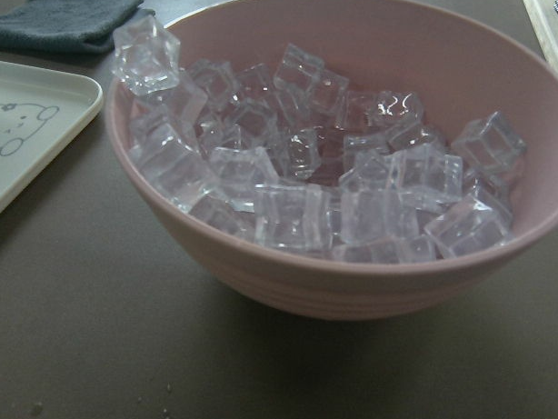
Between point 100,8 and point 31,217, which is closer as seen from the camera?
point 31,217

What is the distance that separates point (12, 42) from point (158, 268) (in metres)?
0.30

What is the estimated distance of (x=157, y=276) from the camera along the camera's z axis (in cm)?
22.9

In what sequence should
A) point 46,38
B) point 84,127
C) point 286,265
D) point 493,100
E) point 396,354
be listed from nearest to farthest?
point 286,265
point 396,354
point 493,100
point 84,127
point 46,38

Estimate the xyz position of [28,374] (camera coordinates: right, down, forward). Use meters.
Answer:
(-0.114, 0.075, 0.192)

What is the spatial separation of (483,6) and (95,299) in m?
0.51

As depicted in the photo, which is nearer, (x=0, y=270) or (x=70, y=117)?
(x=0, y=270)

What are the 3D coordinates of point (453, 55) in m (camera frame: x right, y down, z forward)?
(0.099, -0.087, 0.237)

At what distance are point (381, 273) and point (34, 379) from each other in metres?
0.17

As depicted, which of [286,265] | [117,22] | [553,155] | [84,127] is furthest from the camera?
[117,22]

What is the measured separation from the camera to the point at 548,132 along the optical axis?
7.33 inches

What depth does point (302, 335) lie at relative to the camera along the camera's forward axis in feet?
0.68

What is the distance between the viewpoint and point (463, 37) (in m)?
0.23

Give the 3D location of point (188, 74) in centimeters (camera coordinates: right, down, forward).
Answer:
(-4.6, -6.9, 21.7)

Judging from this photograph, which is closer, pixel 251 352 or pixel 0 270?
pixel 251 352

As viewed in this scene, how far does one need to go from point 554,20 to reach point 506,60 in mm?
295

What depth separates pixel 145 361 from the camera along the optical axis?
197 mm

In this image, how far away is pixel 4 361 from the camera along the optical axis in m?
0.20

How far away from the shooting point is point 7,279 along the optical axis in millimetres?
225

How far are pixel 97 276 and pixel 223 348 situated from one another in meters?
0.08

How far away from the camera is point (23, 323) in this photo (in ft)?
0.69

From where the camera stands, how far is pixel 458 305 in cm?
22.0

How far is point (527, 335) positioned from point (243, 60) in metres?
0.21
